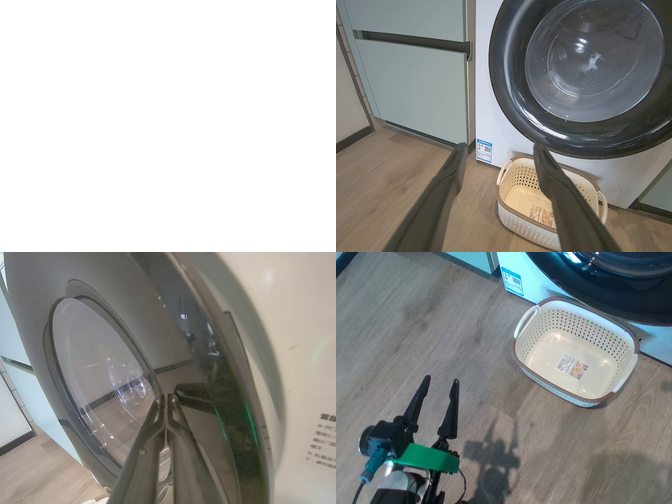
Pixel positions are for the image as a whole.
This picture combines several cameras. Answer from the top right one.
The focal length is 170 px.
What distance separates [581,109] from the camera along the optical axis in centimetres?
46.7

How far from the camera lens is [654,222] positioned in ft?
1.964

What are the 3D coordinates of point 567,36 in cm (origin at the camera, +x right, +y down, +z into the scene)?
(15.2, -21.5, 40.1)

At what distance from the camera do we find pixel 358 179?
2.251 ft

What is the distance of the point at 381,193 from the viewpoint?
2.116 ft

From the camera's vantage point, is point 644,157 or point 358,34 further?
point 358,34

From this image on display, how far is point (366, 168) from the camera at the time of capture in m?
0.736

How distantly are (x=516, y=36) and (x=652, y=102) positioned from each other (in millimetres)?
341

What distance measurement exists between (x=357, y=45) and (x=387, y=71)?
15.8 centimetres

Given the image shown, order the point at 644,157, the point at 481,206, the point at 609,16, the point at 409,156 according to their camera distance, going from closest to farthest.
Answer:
the point at 609,16, the point at 644,157, the point at 481,206, the point at 409,156

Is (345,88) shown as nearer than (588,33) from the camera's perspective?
No

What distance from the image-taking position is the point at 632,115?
15.69 inches

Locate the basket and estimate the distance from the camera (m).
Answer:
[519,217], 0.429 m

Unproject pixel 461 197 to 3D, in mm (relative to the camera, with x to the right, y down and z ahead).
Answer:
(-158, 271, 643)

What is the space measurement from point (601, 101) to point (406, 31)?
0.616 meters

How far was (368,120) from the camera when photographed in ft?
2.977

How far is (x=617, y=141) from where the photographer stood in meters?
0.428

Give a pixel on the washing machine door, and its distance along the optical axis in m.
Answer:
(592, 140), 0.457 m

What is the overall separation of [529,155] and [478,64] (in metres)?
0.359
